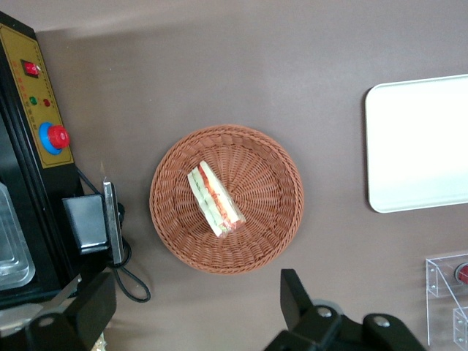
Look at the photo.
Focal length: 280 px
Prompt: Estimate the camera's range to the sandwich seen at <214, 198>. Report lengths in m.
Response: approximately 0.499 m

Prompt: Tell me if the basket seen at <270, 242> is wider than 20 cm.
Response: yes

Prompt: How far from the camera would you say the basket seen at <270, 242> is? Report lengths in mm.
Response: approximately 576 mm

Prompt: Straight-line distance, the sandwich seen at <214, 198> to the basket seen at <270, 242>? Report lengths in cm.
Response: approximately 16.3 cm

